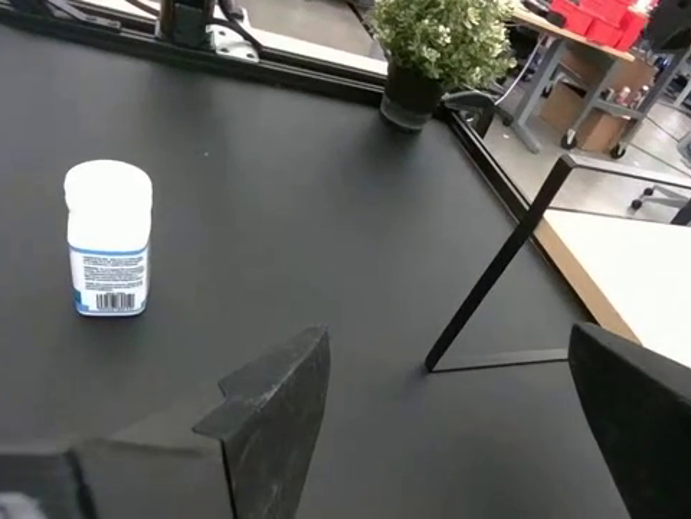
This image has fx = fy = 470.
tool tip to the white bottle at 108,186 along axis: 14 cm.
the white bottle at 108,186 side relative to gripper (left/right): Left.
